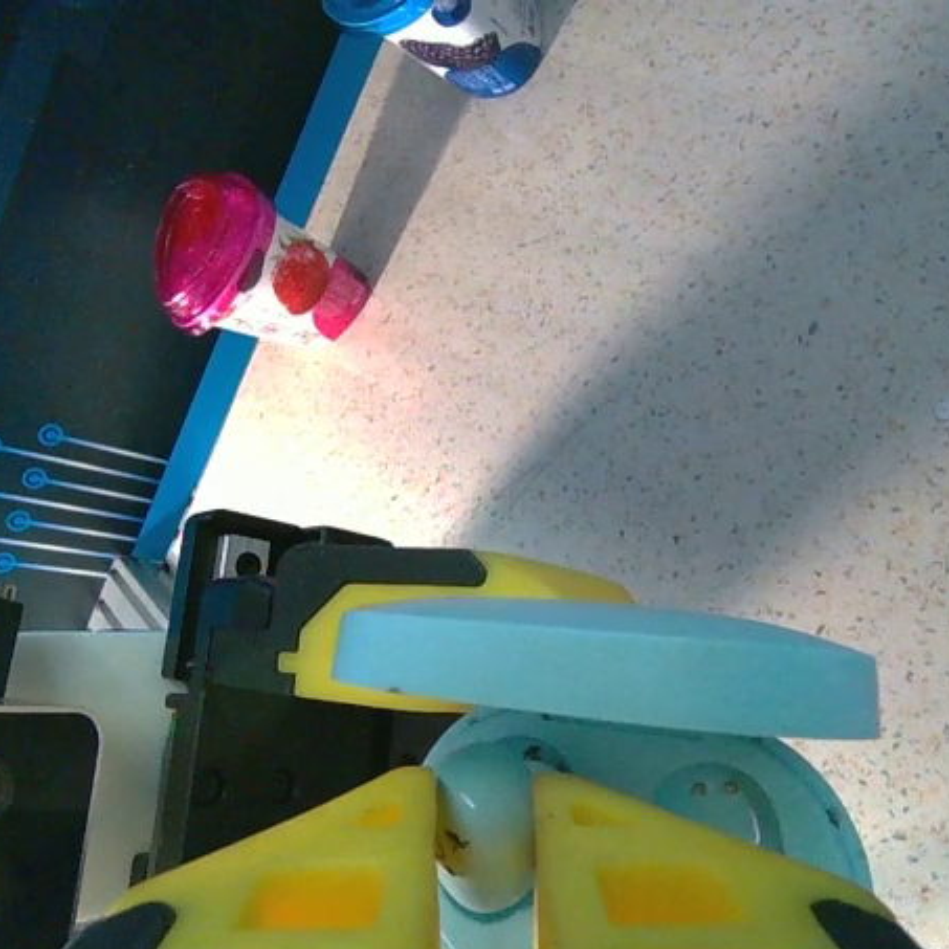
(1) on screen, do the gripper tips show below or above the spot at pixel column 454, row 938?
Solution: Above.
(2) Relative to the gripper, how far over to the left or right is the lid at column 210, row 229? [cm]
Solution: 15.3 centimetres to the left.
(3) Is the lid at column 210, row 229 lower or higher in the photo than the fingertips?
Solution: Higher.
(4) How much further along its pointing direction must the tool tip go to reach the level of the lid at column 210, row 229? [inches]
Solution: 16.3 inches.
